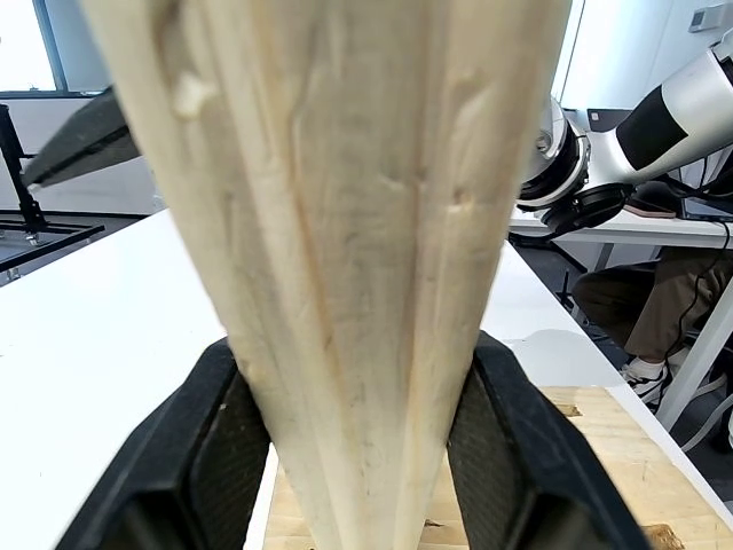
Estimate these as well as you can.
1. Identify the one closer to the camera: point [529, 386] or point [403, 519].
point [529, 386]
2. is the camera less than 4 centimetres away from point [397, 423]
no
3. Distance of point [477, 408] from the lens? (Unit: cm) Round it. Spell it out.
seven centimetres
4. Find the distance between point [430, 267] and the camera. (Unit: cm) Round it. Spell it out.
five centimetres
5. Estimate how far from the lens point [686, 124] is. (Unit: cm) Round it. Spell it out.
twenty-five centimetres
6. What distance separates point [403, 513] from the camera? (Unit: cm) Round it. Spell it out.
nine centimetres
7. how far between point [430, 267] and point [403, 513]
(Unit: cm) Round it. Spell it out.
eight centimetres
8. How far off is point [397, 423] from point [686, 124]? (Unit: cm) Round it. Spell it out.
thirty-two centimetres
